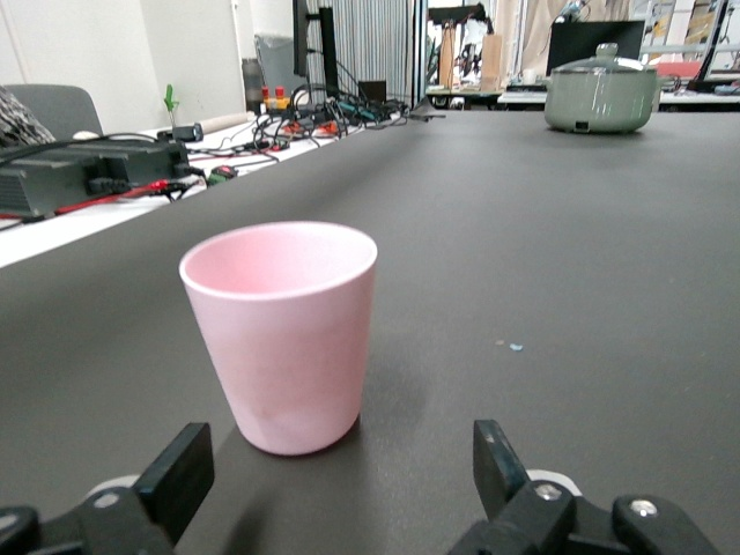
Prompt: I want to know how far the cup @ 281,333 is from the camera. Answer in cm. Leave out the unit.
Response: 15.2

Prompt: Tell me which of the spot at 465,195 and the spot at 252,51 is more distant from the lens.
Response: spot at 252,51

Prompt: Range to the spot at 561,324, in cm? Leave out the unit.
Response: 28.2

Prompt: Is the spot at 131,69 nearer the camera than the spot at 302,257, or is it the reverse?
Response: spot at 302,257

